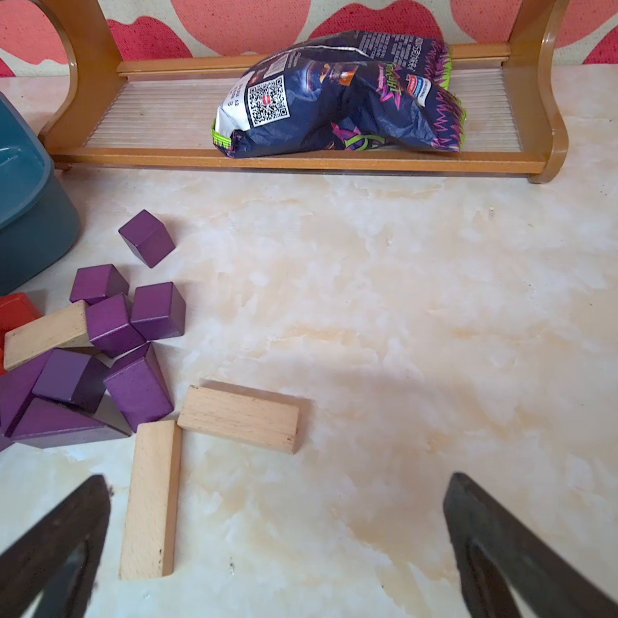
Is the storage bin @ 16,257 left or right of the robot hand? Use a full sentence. To reach the storage bin @ 16,257, the hand has to go left.
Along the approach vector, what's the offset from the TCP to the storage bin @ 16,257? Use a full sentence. The approach-axis offset between the TCP and the storage bin @ 16,257 is 0.21 metres.
